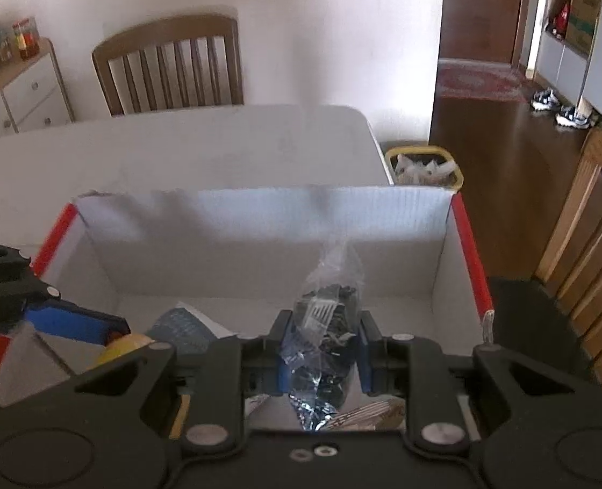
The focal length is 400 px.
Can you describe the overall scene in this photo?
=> A black robotic gripper holds a clear plastic packet with dark contents over an open box, which has a few other items inside. Behind it are a pale table, wooden chairs and a small bin, with a doorway and some shoes farther back in the room.
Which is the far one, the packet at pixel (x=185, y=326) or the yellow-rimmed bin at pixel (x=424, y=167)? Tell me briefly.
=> The yellow-rimmed bin is further away.
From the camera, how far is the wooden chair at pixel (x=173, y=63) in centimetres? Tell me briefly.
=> I'd say 112.4 cm.
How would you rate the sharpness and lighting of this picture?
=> The picture is somewhat soft and grainy, with muted, uneven indoor light.
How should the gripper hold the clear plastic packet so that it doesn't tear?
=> Gently, with light, even pressure
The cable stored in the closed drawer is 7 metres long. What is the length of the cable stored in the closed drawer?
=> 7 metres
